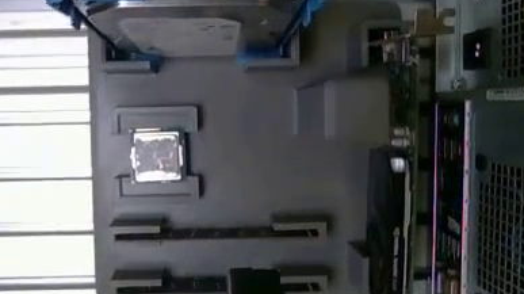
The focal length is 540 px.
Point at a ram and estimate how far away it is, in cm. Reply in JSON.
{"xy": [183, 286], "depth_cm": 36.9}
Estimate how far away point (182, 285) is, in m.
0.370
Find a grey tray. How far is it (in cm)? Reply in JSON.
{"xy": [244, 167], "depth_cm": 36.9}
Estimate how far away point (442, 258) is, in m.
0.356
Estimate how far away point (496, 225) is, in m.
0.292
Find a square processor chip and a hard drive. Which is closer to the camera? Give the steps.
Square processor chip: at (157, 159), depth ≈ 35.7 cm
Hard drive: at (188, 25), depth ≈ 26.2 cm
Compare the depths: 26.2 < 35.7
Answer: hard drive
